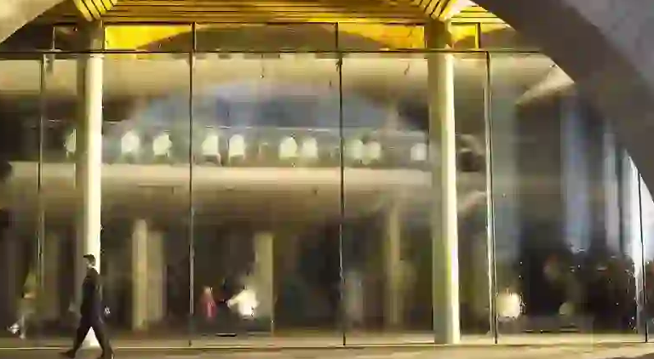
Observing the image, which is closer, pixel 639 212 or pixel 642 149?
pixel 642 149

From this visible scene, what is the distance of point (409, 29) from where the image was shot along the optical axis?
1776cm

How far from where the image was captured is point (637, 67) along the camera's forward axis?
9.44 meters

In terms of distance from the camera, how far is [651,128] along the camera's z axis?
32.2 feet

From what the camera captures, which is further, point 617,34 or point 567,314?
point 567,314

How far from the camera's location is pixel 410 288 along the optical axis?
18092 mm

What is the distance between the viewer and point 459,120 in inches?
710

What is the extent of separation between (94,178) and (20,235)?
6.44 ft

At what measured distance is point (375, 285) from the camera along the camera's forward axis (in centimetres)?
1820

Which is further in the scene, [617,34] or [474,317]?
[474,317]

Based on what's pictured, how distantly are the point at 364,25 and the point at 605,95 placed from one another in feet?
25.9

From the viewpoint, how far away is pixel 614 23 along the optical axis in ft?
31.0

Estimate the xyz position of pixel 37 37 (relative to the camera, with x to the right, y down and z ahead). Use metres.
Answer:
(-5.61, -2.77, 17.11)

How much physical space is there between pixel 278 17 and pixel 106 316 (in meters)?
6.78

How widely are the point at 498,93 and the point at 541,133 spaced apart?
142cm

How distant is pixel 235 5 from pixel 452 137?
4.85 metres

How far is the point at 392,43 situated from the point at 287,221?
4106mm

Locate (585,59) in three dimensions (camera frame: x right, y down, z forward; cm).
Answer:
(284, -133, 1014)

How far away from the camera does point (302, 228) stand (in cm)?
1813

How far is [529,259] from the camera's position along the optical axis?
18887 mm

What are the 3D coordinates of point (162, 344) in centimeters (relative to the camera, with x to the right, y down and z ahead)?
(-310, 311, 1676)
